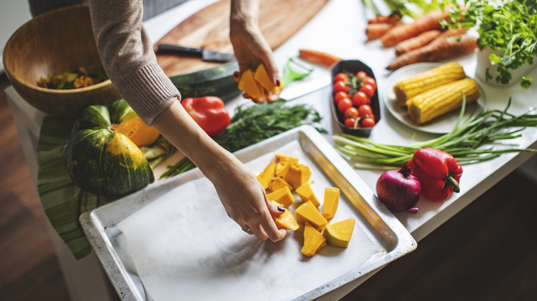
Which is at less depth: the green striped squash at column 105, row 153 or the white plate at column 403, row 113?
The green striped squash
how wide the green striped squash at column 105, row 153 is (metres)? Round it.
About 0.2 m
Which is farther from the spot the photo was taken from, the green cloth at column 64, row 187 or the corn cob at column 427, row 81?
The corn cob
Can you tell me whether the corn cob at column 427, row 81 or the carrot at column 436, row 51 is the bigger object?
The carrot
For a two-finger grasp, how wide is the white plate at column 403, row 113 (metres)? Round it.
About 0.2 m
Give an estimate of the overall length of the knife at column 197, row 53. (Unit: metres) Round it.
About 0.2 m
